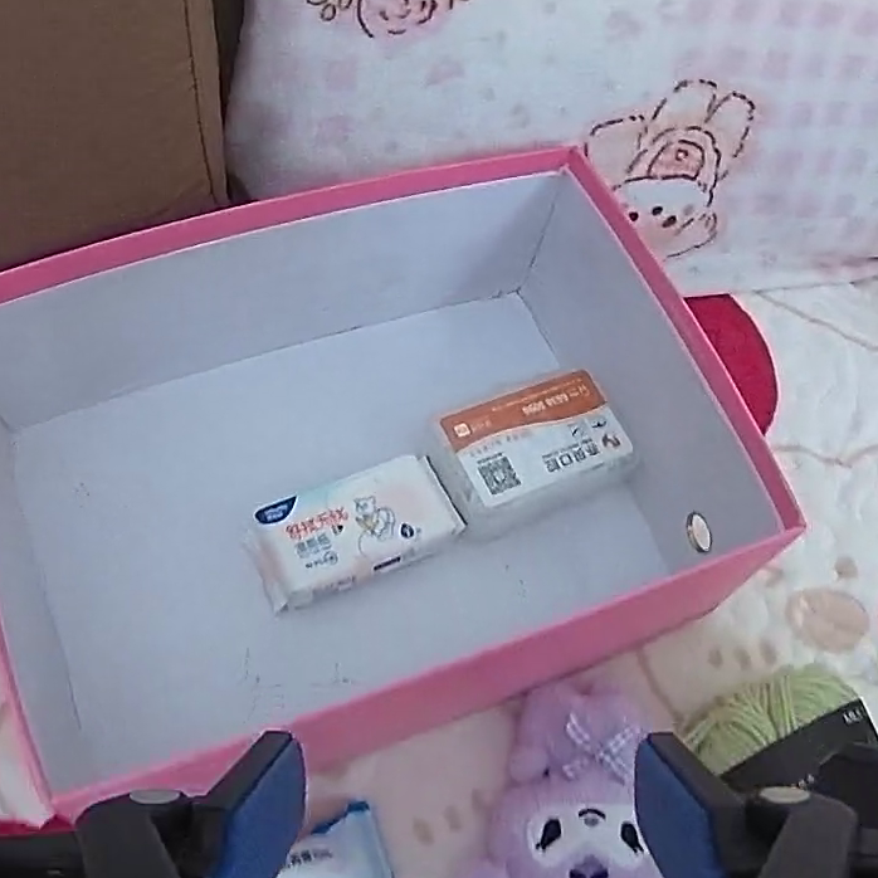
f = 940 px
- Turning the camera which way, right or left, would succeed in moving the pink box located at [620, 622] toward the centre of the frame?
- right
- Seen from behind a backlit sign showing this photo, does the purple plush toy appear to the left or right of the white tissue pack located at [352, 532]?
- left
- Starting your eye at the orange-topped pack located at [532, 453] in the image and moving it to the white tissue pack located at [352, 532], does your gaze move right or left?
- left
